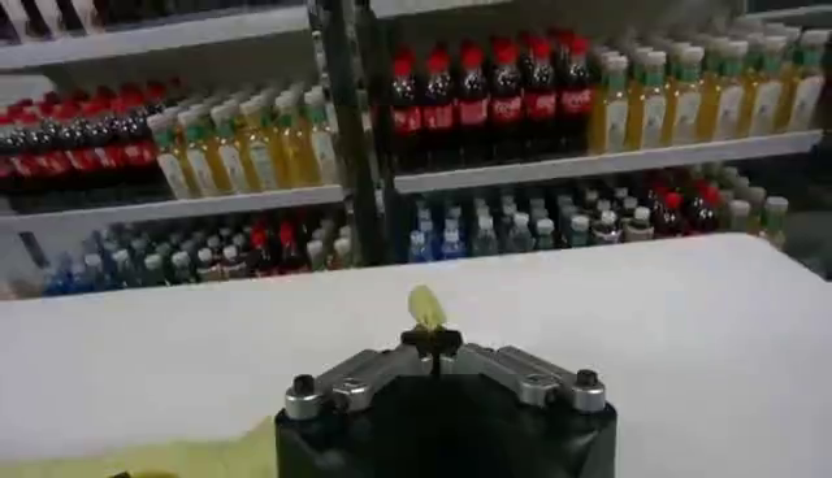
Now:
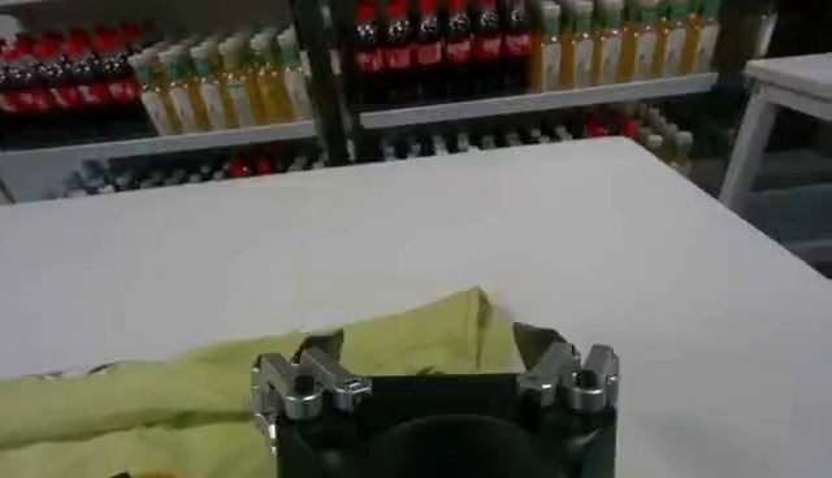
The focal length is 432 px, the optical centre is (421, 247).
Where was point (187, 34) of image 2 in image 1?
[212, 92]
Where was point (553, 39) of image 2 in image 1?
[618, 95]
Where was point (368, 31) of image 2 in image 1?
[405, 88]
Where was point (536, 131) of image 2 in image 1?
[592, 194]
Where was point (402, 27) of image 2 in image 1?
[443, 83]
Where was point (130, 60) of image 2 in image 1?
[149, 121]
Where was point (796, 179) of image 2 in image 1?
out of view
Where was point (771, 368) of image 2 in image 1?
out of view
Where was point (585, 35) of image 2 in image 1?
[657, 90]
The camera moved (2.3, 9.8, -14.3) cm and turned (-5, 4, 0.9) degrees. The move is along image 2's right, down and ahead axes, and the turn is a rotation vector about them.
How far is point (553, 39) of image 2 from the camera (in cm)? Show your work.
In image 1: (618, 95)
Lens distortion: small
With the camera's turn undone = (618, 95) rotated by (5, -4, -0.9) degrees = (586, 53)
Parallax in x = 586 - 553 = 33 px
Pixels from centre = 586 - 421 = 165 px
Depth = (focal length * move right - pixels from centre * move ahead) / parallax = (432 * 2.3 - 165 * (-14.3)) / 33 = (993.6 - (-2359.5)) / 33 = 3353.1 / 33 = 101.6 cm
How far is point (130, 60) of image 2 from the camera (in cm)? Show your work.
In image 1: (149, 121)
Lens distortion: small
With the camera's turn undone = (149, 121) rotated by (5, -4, -0.9) degrees = (93, 76)
Parallax in x = 93 - 130 = -37 px
Pixels from centre = 93 - 421 = -328 px
Depth = (focal length * move right - pixels from centre * move ahead) / parallax = (432 * 2.3 - (-328) * (-14.3)) / (-37) = (993.6 - 4690.4) / (-37) = -3696.8 / (-37) = 99.9 cm
